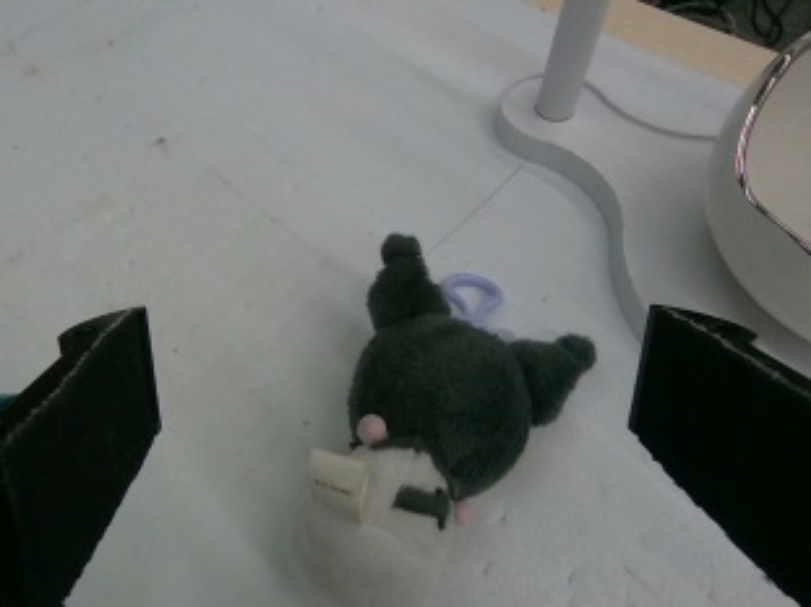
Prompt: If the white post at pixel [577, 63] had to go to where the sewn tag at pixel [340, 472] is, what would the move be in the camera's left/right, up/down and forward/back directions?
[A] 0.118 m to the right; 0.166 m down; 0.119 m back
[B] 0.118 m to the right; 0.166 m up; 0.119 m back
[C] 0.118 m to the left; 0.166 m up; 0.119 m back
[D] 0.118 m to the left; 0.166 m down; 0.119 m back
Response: D

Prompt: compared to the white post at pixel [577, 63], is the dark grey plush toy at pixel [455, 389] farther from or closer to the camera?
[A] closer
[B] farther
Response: A

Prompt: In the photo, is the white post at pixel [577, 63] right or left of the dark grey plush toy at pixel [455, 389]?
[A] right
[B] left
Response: A

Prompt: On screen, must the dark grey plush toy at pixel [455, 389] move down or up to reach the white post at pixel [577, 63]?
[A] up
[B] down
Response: A

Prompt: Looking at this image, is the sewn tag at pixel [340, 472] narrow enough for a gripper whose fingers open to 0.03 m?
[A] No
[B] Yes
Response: B

